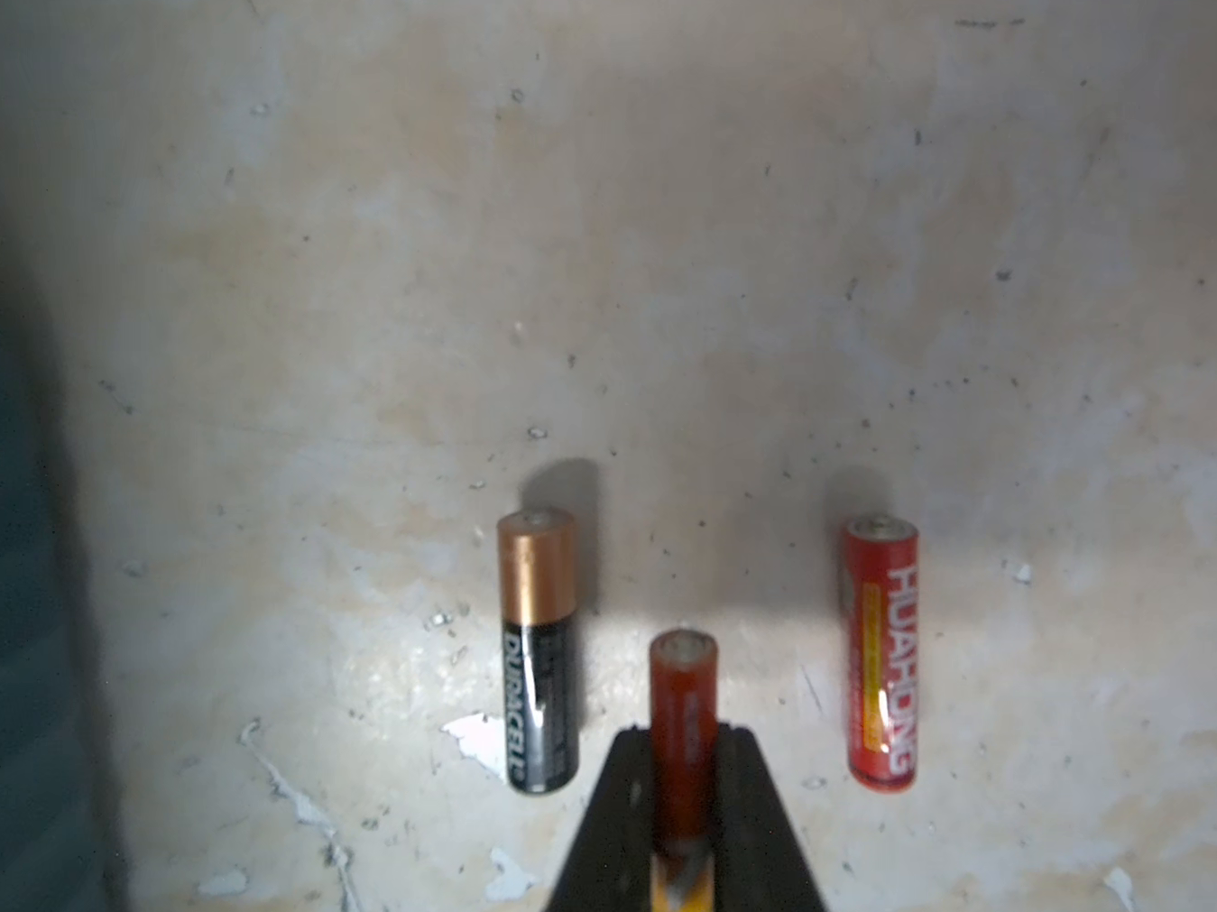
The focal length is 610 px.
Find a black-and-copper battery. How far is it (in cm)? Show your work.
Location: (534, 533)
Opposite edges: (536, 508), (541, 793)
Apparent size = √((541 - 536)² + (793 - 508)²) = 285 px
Physical size ≈ 4.9 cm
Depth = focal length × physical size / apparent size = 610 × 4.9 / 285 = 10.5 cm
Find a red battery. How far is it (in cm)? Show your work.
Location: (877, 585)
Opposite edges: (849, 653), (917, 652)
Apparent size = √((917 - 849)² + (653 - 652)²) = 68 px
Physical size ≈ 1.2 cm
Depth = focal length × physical size / apparent size = 610 × 1.2 / 68 = 10.8 cm
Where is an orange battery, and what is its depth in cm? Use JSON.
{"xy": [684, 653], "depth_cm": 8.2}
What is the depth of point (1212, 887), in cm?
13.5
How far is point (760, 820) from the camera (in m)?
0.072
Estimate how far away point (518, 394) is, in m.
0.113
